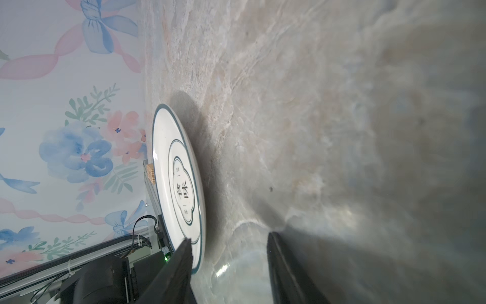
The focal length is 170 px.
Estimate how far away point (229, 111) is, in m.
0.115
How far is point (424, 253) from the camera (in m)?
0.047
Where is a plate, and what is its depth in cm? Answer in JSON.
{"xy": [178, 177], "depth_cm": 21.3}
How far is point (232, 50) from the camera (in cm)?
10.4
